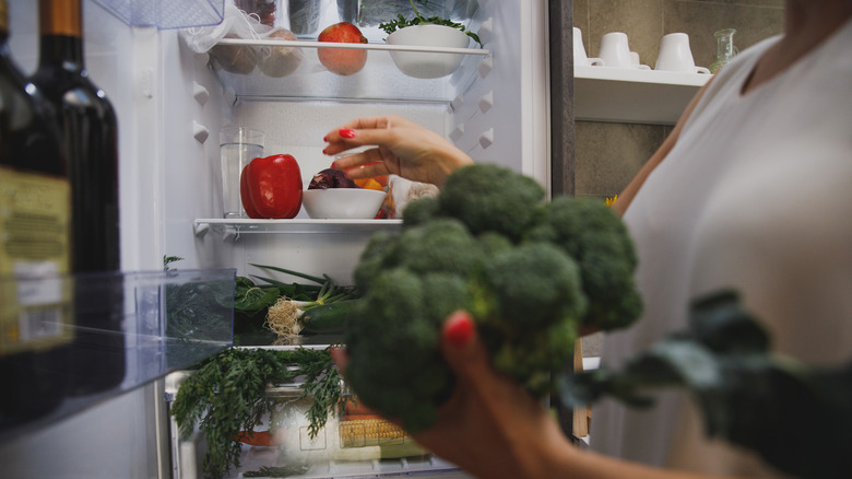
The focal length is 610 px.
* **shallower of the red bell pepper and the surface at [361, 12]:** the red bell pepper
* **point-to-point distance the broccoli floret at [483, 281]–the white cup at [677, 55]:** 844 millimetres
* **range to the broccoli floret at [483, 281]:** 362 millimetres
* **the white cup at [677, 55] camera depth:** 1031 millimetres
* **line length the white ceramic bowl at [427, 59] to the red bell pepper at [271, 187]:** 306 millimetres
